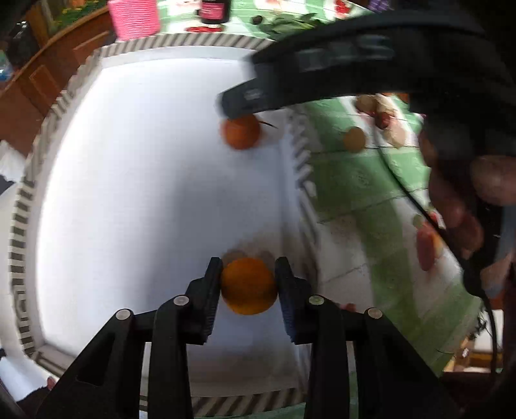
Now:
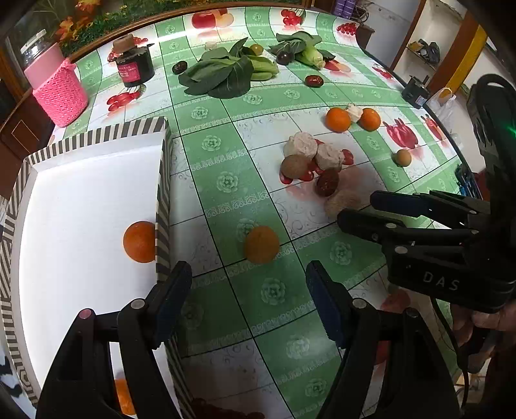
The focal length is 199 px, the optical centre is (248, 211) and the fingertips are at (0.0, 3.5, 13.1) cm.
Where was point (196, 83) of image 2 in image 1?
[276, 34]
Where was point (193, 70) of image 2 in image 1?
[275, 24]
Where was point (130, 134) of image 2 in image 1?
[228, 44]
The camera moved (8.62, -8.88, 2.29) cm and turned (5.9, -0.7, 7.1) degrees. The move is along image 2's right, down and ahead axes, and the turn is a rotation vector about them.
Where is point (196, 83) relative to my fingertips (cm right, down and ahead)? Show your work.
In image 1: (276, 34)
Lens distortion: too large to triangulate
Estimated depth ≈ 21.8 cm
Right of the camera ≈ -6.9 cm
Down from the camera ≈ -16.9 cm
Offset = (right, down, depth) − fingertips = (-6.9, -16.9, 21.8) − (0.0, 3.5, 13.1) = (-6.9, -20.4, 8.7) cm
Is that point where the fingertips would close? no
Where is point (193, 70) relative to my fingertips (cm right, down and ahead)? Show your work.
In image 1: (275, 24)
Lens distortion: too large to triangulate
Estimated depth ≈ 21.4 cm
Right of the camera ≈ -7.5 cm
Down from the camera ≈ -19.2 cm
Offset = (right, down, depth) − fingertips = (-7.5, -19.2, 21.4) − (0.0, 3.5, 13.1) = (-7.5, -22.7, 8.3) cm
Is that point where the fingertips would close? no
